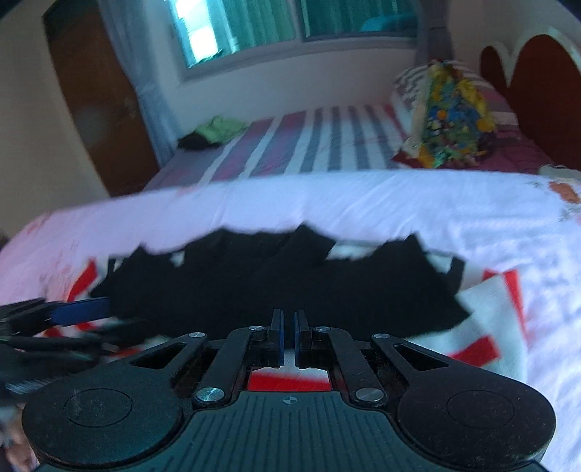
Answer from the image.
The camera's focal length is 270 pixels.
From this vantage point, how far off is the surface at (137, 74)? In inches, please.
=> 50.2 inches
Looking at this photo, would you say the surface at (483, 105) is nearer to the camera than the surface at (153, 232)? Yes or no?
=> no
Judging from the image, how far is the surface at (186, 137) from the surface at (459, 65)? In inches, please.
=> 60.0 inches
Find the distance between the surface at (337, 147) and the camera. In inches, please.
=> 40.9 inches
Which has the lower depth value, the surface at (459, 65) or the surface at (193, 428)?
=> the surface at (193, 428)
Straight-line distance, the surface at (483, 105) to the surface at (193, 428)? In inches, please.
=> 46.6 inches
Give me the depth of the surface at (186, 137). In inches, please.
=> 54.0 inches
